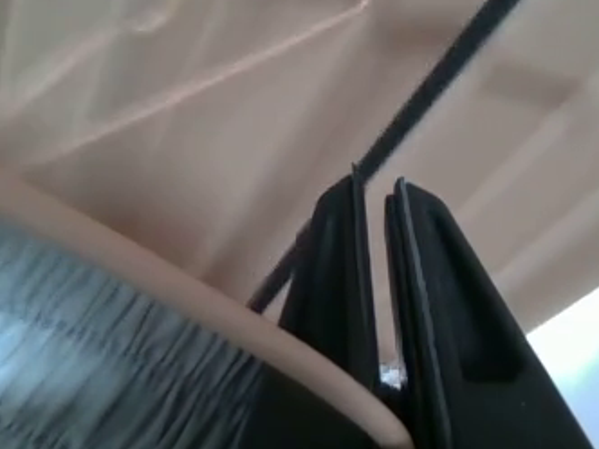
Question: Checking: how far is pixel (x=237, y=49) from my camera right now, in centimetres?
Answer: About 68.4 centimetres.

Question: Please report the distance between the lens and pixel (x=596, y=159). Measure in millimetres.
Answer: Estimated at 900 millimetres.

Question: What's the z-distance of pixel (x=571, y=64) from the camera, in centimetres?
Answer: 81.4 centimetres, roughly.

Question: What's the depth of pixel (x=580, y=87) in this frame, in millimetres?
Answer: It's about 826 millimetres away.

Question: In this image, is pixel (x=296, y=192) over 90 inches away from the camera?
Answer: no

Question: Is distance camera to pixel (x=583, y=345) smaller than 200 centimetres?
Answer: yes

